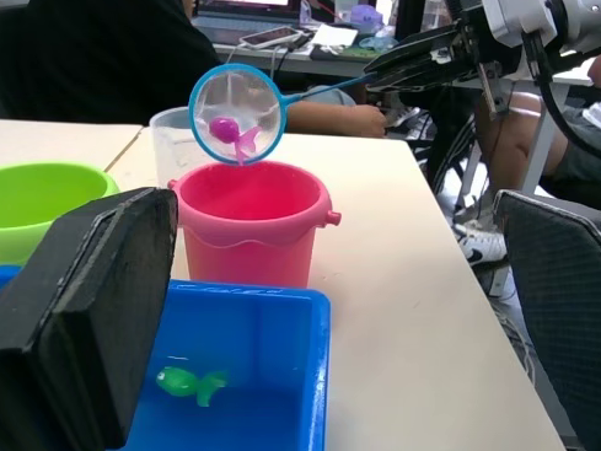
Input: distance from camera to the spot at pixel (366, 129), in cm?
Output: 93.2
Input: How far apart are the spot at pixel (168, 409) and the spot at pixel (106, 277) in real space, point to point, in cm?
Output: 23.4
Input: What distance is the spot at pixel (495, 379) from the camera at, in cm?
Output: 32.7
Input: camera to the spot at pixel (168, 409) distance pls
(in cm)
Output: 27.0
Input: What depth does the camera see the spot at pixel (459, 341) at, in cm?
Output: 35.9
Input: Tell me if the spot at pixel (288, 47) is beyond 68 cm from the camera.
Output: yep
